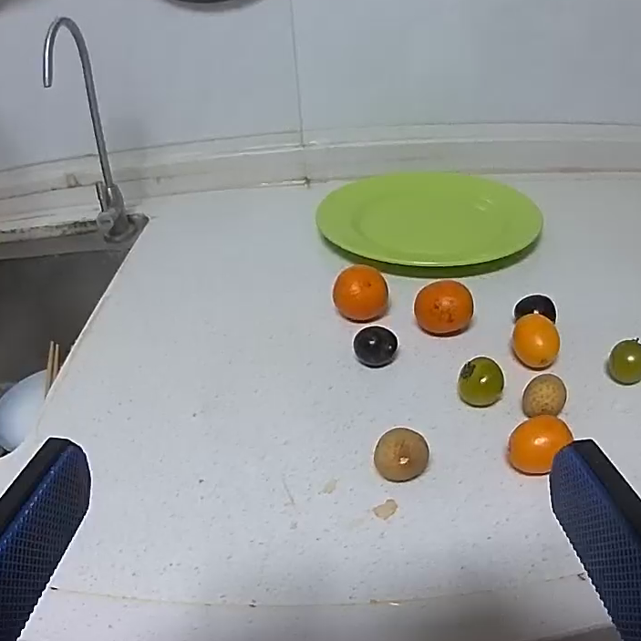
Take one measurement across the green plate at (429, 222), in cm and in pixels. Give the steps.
True size ≈ 21.0 cm
Opposite edges: (315, 225), (542, 225)
Size in the image = 542 - 315 = 227 px
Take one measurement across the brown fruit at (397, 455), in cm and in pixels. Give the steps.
True size ≈ 2.9 cm
Opposite edges: (372, 455), (429, 455)
Size in the image = 429 - 372 = 57 px
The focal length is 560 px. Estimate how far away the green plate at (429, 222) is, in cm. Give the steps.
Depth = focal length × true size / size in the image = 560 × 21.0 / 227 = 51.8 cm
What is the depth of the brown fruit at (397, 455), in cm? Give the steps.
Depth = focal length × true size / size in the image = 560 × 2.9 / 57 = 28.5 cm
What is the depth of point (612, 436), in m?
0.282
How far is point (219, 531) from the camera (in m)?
0.254
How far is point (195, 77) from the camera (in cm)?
61.1
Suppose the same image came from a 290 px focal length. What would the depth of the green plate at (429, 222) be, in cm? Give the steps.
Depth = focal length × true size / size in the image = 290 × 21.0 / 227 = 26.8 cm
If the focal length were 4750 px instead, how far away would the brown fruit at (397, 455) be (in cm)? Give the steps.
Depth = focal length × true size / size in the image = 4750 × 2.9 / 57 = 241.7 cm
